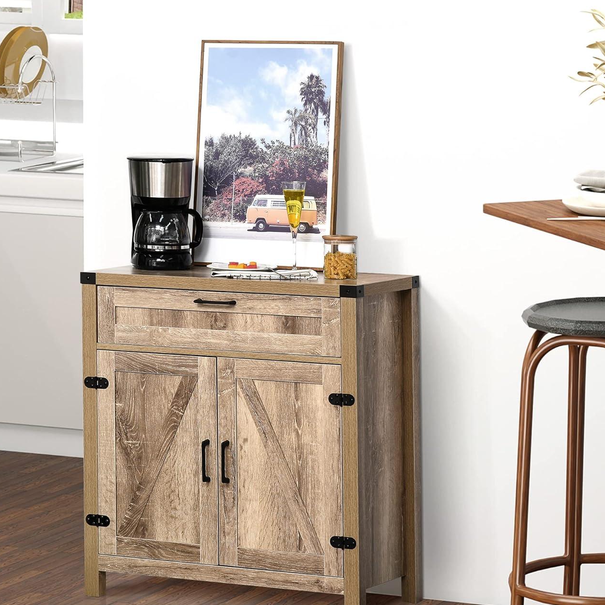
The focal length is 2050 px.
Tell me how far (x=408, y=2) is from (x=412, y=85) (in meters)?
0.22

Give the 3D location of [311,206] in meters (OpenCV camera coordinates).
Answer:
(0.02, -0.26, 5.53)

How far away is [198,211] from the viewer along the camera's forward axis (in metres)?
5.69

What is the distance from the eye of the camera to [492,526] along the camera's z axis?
5.46 m

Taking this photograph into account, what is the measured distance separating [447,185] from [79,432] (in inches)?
108

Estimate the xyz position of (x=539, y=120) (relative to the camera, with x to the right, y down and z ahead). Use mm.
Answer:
(608, -465, 5234)

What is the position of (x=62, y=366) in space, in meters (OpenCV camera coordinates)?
(-0.89, 0.24, 7.60)

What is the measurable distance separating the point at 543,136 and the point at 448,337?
23.9 inches

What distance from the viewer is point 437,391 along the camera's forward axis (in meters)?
5.49

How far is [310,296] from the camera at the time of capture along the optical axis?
199 inches

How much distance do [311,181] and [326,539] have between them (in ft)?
3.33

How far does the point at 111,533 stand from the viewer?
5487mm

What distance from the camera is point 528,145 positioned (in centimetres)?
526

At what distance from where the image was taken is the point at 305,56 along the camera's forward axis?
553cm

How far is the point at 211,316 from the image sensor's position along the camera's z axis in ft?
17.2

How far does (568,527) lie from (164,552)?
4.54 ft

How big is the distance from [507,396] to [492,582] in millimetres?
514

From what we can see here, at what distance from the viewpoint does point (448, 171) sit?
17.7ft
